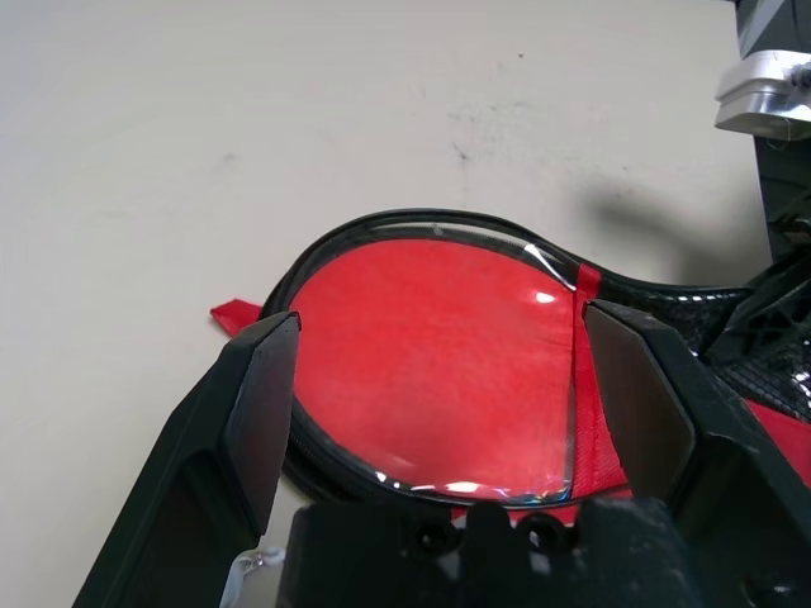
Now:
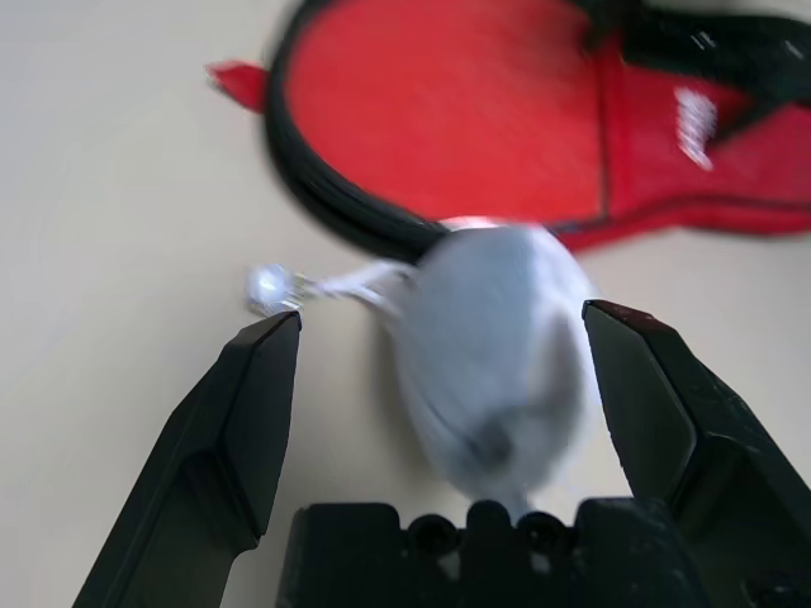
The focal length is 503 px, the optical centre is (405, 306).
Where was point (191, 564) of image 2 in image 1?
on the gripper
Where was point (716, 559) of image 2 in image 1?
on the gripper
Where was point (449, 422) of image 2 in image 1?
out of view
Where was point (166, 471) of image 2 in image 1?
on the gripper
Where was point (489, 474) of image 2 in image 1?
out of view
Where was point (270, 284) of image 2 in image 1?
hidden
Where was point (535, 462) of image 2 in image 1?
out of view
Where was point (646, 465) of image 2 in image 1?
on the gripper
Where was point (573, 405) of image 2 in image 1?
out of view
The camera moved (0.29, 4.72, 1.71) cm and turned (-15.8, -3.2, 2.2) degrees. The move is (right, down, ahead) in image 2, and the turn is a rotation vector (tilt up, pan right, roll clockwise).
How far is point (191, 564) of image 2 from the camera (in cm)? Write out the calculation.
In image 1: it moves with the camera, so can't triangulate
Depth ≈ 7.5 cm
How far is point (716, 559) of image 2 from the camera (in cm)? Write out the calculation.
In image 1: it moves with the camera, so can't triangulate
Depth ≈ 7.5 cm
